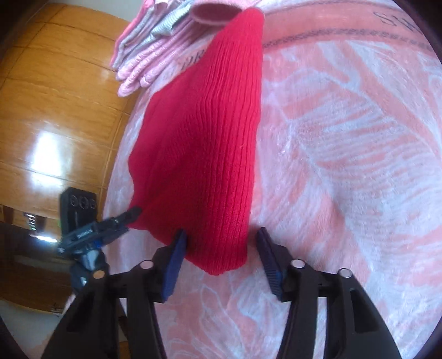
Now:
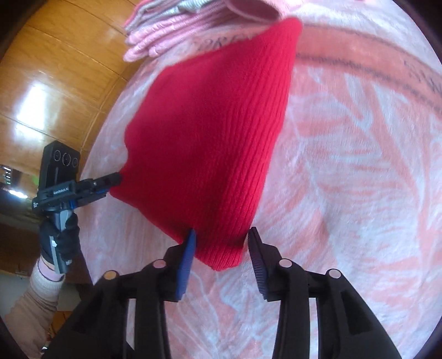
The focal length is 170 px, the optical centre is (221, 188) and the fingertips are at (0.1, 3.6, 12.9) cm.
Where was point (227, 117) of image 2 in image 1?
[198, 117]
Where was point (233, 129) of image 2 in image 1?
[204, 125]
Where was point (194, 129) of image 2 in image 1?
[179, 142]
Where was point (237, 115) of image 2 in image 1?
[205, 112]
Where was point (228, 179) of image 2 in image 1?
[208, 174]
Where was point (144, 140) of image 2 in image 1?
[145, 165]
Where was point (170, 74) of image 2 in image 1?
[160, 99]
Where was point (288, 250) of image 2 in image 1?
[301, 246]
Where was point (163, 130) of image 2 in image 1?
[155, 151]
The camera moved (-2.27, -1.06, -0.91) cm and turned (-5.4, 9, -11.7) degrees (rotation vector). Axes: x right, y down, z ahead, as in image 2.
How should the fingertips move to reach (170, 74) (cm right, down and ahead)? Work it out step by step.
In image 1: (160, 99)
Lens distortion: too large to triangulate
Depth by eye ≈ 21.0 cm
Right of the camera ≈ -7.7 cm
Down from the camera ≈ -17.4 cm
Offset = (right, down, depth) − fingertips = (-7.7, -17.4, 21.0) − (0.1, 3.6, 12.9) = (-7.8, -21.0, 8.1) cm
Between the fingers? no
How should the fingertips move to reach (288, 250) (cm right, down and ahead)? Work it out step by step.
In image 1: (301, 246)
Lens distortion: large, but it mostly cancels out here
With the camera's turn undone = (301, 246) rotated by (5.4, -9, 11.7) degrees = (258, 237)
Shift in x = 258 − 288 = -30 px
Pixels from centre = 258 − 221 = 37 px
Depth = (focal length × move right − pixels from centre × move ahead) / shift = (170 × (-2.27) − 37 × (-0.91)) / (-30) = (-385.9 − (-33.67)) / (-30) = -352.23 / (-30) = 11.7 cm
Right of the camera ≈ 5.2 cm
Down from the camera ≈ 4.8 cm
Offset = (right, down, depth) − fingertips = (5.2, 4.8, 11.7) − (0.1, 3.6, 12.9) = (5.1, 1.2, -1.2) cm
Between the fingers? no
